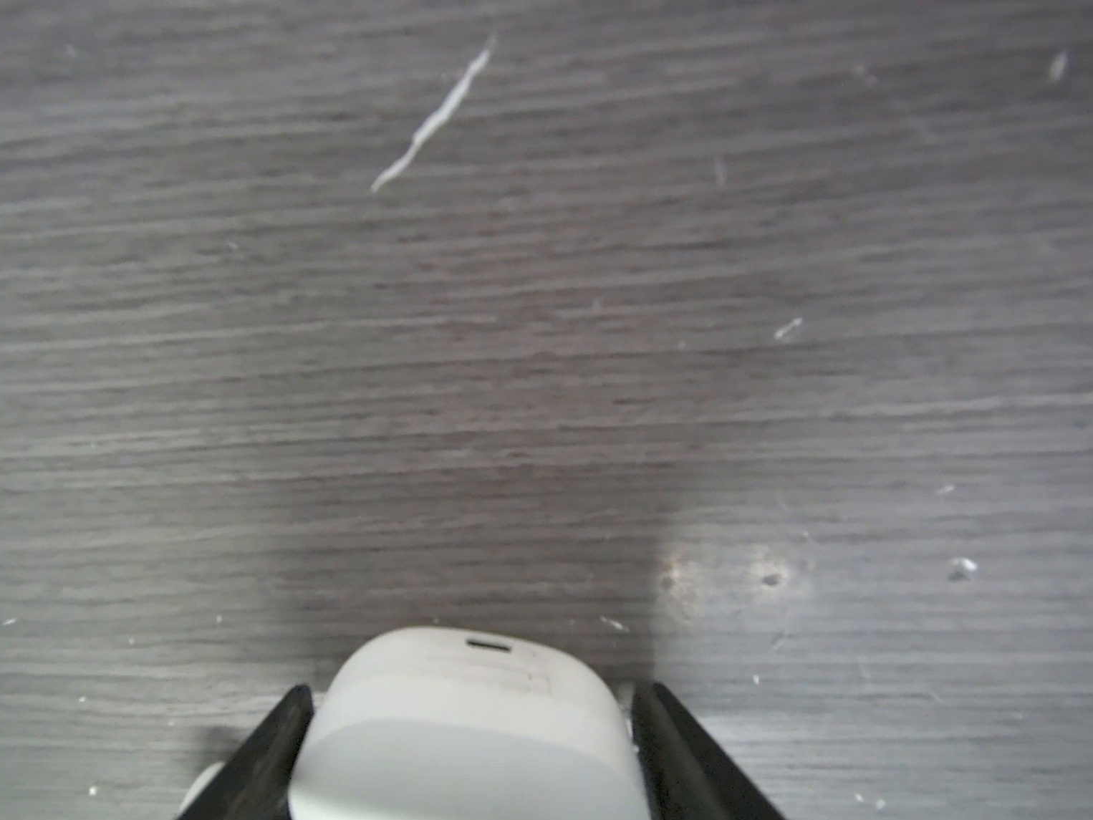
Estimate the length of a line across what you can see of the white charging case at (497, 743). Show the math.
True size ≈ 5.4 cm
Edges: (303, 743), (631, 743)
Size in pixels = 631 - 303 = 328 px
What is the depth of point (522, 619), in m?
0.09
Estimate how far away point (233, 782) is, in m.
0.07
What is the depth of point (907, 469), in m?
0.08
